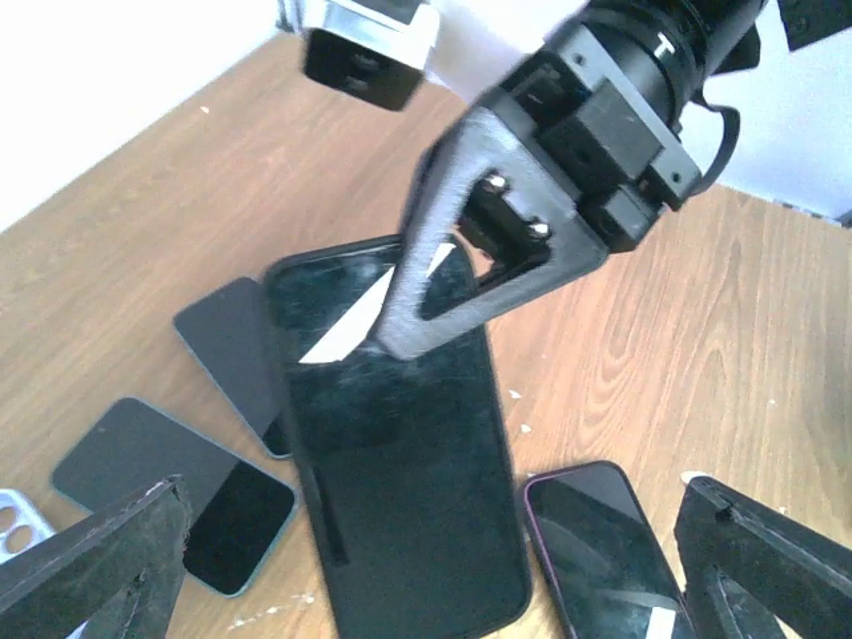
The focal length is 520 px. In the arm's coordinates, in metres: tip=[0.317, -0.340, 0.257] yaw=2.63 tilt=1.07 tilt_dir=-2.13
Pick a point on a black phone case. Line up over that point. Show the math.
Black phone case: pixel (401, 579)
Going straight down, the gripper lands at: (408, 599)
Gap right in the picture ~ -0.003 m
Gap up in the picture ~ 0.005 m
Picture right, in the arm's axes = (cos(yaw), sin(yaw)) = (cos(2.63), sin(2.63)) = (-0.872, 0.490)
Picture up, in the arm's axes = (-sin(yaw), cos(yaw)) = (-0.490, -0.872)
Move = gap right * picture right + gap up * picture up = -0.003 * (-0.872, 0.490) + 0.005 * (-0.490, -0.872) = (0.000, -0.006) m
Goal = tip + move = (0.317, -0.340) + (0.000, -0.006) = (0.317, -0.346) m
Length of the move = sqrt(0.000**2 + (-0.006)**2) = 0.006 m
Lined up to begin with (within 0.02 m)? 0.006 < 0.02, so yes
